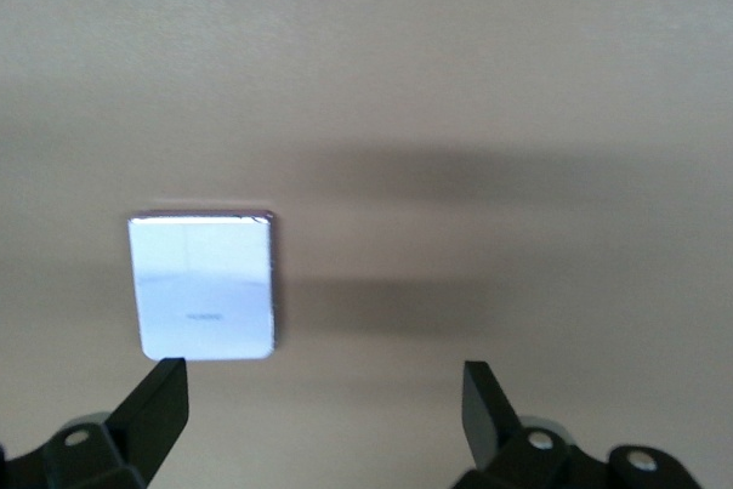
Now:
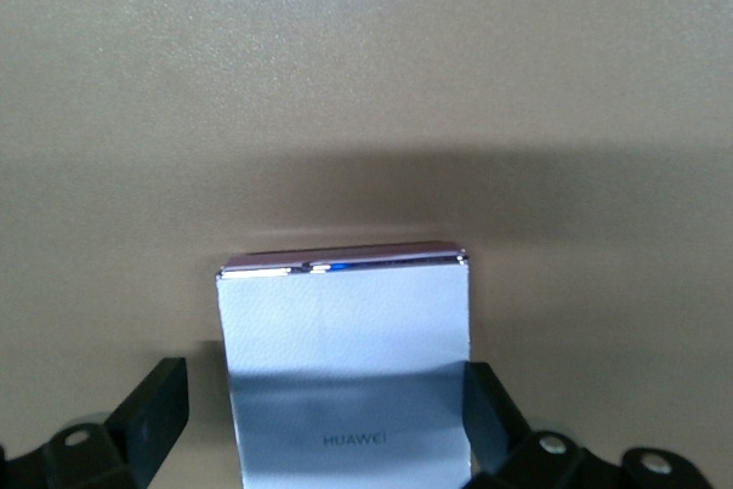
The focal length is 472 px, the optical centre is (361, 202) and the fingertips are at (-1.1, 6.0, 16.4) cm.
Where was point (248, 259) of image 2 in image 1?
[150, 213]
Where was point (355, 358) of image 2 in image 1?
[205, 270]
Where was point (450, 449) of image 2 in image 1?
[260, 327]
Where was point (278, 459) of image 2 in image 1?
[161, 326]
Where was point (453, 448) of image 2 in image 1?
[262, 327]
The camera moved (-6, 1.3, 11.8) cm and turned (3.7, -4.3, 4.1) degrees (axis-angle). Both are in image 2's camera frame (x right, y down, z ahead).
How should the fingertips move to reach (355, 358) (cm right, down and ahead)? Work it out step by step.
In image 1: (205, 270)
Lens distortion: small
Without the rotation = (205, 270) rotated by (-3.7, 4.3, -4.1) degrees = (248, 309)
Parallax in x = 248 − 355 = -107 px
Pixels from centre = 248 − 361 = -113 px
Depth = (focal length × move right − pixels from centre × move ahead) / parallax = (472 × (-6) − (-113) × 11.8) / (-107) = (-2832 − (-1333.4)) / (-107) = -1498.6 / (-107) = 14.0 cm
Right of the camera = (x − centre x) × depth / focal length = (355 − 361) × 14.0 / 472 = -0.2 cm
Down from the camera = (y − centre y) × depth / focal length = (358 − 202) × 14.0 / 472 = 4.6 cm
From the fingertips = (right, down, depth) − fingertips = (-0.2, 4.6, 14.0) − (-1.1, 6.0, 16.4) = (0.9, -1.4, -2.4) cm
Would closing now pinch that exact spot? maybe
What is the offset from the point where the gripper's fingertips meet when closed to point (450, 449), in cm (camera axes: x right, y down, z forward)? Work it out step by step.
In image 1: (260, 327)
Lens distortion: small
Without the rotation = (260, 327) rotated by (-3.7, 4.3, -4.1) degrees = (305, 364)
Parallax in x = 305 − 450 = -145 px
Pixels from centre = 305 − 361 = -56 px
Depth = (focal length × move right − pixels from centre × move ahead) / parallax = (472 × (-6) − (-56) × 11.8) / (-145) = (-2832 − (-660.8)) / (-145) = -2171.2 / (-145) = 15.0 cm
Right of the camera ≈ 2.9 cm
Down from the camera ≈ 8.0 cm
From the fingertips = (right, down, depth) − fingertips = (2.9, 8.0, 15.0) − (-1.1, 6.0, 16.4) = (4.0, 2.0, -1.4) cm
Would closing now pinch that exact spot? no
